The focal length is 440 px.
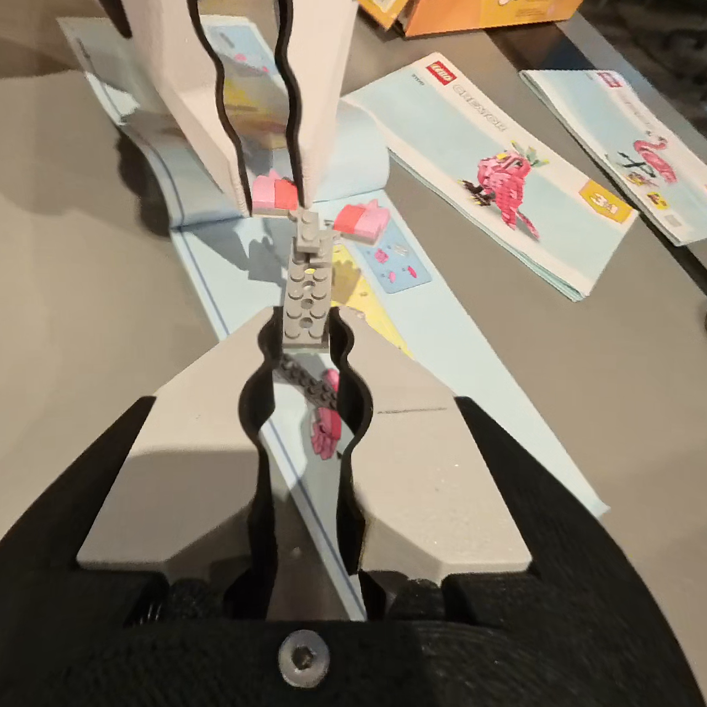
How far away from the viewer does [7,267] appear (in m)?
0.167

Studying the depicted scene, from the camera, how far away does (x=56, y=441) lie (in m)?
0.144

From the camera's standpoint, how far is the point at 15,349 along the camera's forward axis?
15.4 centimetres

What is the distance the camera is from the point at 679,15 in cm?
329.9

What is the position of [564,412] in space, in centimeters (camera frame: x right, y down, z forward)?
(10.0, 2.9, 23.0)

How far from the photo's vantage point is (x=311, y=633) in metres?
0.053

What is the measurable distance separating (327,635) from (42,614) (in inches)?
1.48

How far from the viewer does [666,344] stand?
283mm

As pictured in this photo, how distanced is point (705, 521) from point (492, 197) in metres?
0.205

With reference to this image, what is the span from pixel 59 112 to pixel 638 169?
409 mm

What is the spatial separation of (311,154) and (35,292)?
4.83 inches

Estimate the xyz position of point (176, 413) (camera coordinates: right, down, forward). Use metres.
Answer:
(-0.037, 0.012, 0.088)

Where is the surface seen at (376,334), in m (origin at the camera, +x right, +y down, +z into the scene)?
(0.005, -0.005, 0.118)

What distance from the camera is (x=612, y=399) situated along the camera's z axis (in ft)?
0.804

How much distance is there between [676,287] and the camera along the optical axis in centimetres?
31.6

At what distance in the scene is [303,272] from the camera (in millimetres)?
154
